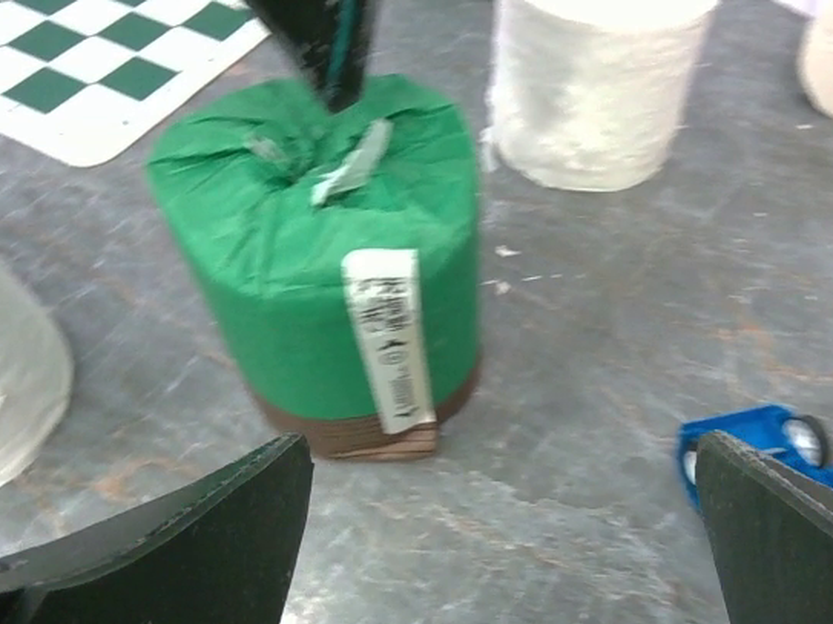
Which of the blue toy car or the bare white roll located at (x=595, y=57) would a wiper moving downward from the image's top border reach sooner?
the bare white roll
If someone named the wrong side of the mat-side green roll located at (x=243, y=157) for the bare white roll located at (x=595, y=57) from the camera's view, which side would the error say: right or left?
left
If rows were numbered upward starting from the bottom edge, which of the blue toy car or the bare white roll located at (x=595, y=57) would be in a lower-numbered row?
the blue toy car
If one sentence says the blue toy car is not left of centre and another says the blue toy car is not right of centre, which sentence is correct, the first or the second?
the first
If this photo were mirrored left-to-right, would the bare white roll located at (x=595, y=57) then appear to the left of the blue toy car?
no
